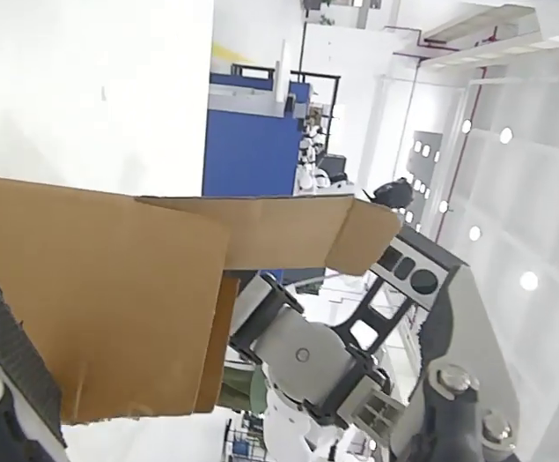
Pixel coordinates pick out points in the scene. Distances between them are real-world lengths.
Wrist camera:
Measured point to point, point (486, 230) and point (115, 162) are 290.1 inches apart.
As the crow flies, point (31, 269) to point (147, 133) is 9.7 inches.
Between point (485, 192) and point (31, 269), the one closer to the camera is point (31, 269).
In this photo, of point (486, 230) and point (147, 133), the more distant one is point (486, 230).
Judging by eye, point (151, 97) is 14.5 inches from the camera.
In camera coordinates, point (115, 162) has a depth of 12.4 inches.
Going straight from point (485, 192) to point (151, 97) covers 295.6 inches.
